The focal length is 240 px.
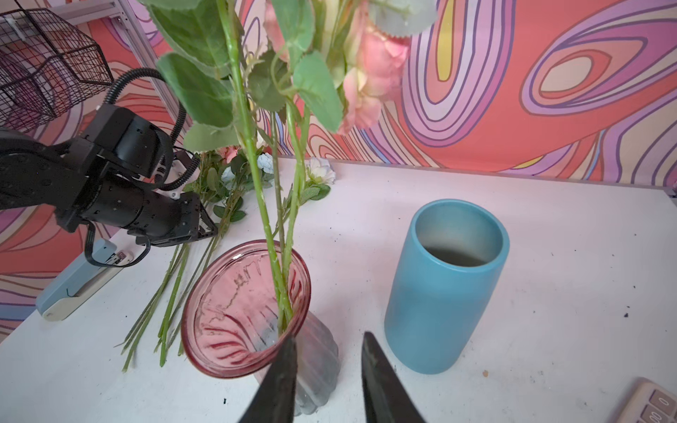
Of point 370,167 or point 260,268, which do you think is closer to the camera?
point 260,268

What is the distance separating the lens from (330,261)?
1.463ft

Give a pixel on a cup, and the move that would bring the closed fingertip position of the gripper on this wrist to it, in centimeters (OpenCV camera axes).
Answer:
(445,293), offset (9.3, 1.0, 9.1)

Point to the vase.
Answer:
(242, 311)

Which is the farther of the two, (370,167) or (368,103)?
(370,167)

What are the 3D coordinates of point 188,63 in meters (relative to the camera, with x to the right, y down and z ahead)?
(-0.065, -0.065, 0.111)

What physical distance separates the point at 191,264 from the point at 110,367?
0.18 m

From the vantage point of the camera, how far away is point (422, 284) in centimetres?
19.7

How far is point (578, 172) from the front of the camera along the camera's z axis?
0.50 metres

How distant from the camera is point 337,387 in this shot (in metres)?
0.32

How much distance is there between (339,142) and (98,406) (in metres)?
0.65

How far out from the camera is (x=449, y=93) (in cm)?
49.8

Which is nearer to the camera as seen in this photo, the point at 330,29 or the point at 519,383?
the point at 330,29

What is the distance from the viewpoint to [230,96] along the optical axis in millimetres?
132

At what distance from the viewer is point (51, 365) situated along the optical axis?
1.285ft

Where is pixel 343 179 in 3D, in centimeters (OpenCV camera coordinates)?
(4.3, -7.5, 60.2)

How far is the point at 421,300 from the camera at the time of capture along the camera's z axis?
8.23 inches

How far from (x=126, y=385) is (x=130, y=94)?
64.0cm

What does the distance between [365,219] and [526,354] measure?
0.31m
